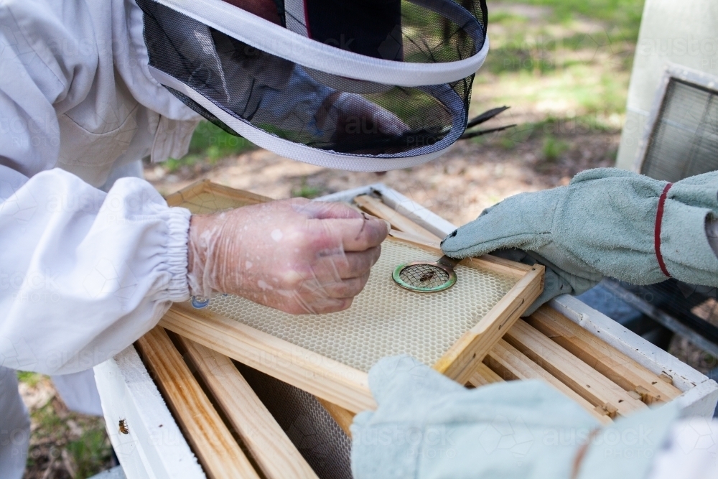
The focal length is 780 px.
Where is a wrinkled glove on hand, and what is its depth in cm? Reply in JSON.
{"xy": [285, 254], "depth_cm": 60.9}
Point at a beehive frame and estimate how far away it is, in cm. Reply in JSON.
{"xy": [318, 365], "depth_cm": 59.4}
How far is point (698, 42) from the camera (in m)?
0.893
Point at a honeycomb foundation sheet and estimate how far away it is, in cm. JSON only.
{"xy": [382, 314], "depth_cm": 66.6}
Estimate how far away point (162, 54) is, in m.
0.726
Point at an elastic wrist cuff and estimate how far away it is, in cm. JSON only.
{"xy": [177, 253], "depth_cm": 62.6}
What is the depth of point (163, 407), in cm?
62.9
